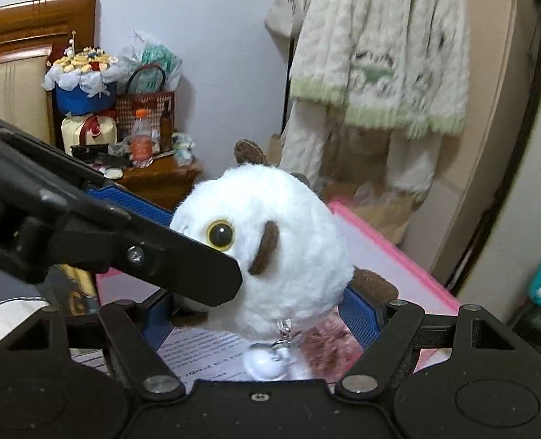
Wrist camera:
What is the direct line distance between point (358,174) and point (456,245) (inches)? I get 20.0 inches.
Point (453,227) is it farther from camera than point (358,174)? Nope.
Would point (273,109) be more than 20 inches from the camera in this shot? Yep.
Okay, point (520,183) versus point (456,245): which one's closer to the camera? Point (520,183).
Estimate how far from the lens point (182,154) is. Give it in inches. About 40.3 inches.
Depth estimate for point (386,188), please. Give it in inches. Looks like 44.7 inches.
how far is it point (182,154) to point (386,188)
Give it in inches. Roughly 27.6 inches in a straight line.
